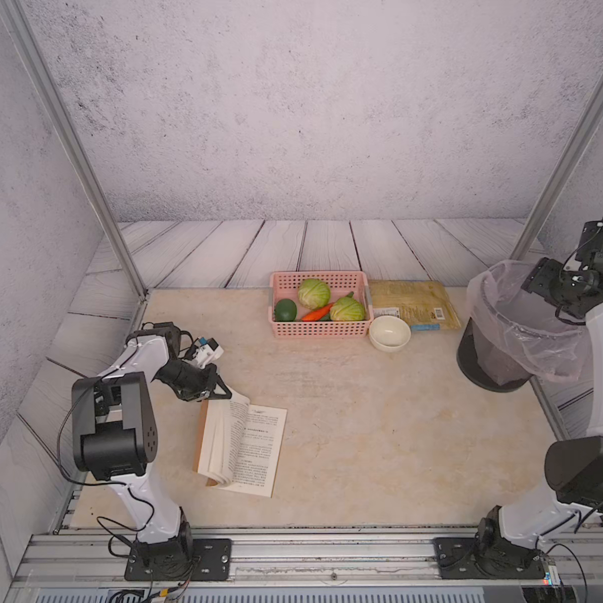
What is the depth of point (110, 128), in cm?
89.2
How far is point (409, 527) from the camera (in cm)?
80.7
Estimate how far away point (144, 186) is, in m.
1.002
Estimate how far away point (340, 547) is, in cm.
76.9
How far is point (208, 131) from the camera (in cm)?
89.9
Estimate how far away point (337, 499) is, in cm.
82.3
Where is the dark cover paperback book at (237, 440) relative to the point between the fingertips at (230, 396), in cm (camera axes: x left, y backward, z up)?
-2.9, 6.7, -8.2
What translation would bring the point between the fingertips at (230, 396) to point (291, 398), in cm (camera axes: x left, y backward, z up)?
-14.2, -8.5, -2.2
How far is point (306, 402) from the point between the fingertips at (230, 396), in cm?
20.0
